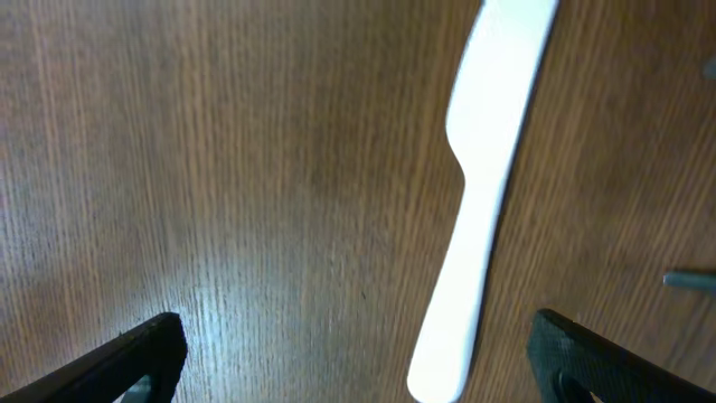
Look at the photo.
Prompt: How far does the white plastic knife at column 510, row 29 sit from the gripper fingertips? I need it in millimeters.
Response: 96 mm in a straight line.

